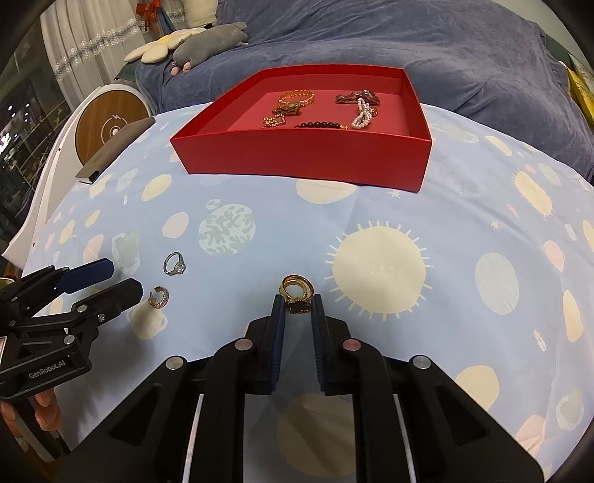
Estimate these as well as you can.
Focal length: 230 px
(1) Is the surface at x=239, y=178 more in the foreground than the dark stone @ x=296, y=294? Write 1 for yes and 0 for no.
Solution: 0
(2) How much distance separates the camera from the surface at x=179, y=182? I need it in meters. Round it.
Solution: 0.23 meters.
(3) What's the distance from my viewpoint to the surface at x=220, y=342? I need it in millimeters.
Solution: 125 millimeters.
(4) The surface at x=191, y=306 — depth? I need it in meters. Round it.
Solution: 0.14 meters.
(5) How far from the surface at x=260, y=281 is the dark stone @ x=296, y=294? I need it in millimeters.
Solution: 26 millimeters.
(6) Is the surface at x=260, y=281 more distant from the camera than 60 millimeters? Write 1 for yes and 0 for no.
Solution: 1
